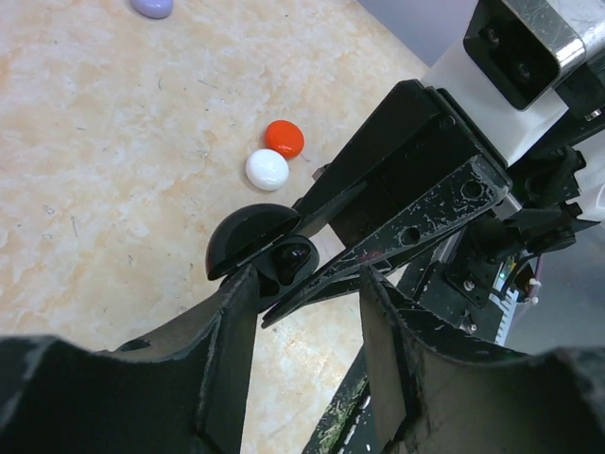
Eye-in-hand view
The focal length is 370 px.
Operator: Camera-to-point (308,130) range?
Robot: 48.0 cm.
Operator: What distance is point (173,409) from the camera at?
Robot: 6.1 cm.
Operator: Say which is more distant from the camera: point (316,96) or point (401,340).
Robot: Point (316,96).
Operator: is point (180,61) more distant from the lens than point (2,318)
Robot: Yes.
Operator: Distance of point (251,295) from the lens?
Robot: 13.6 cm.
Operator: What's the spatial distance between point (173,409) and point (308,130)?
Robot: 44.8 cm.
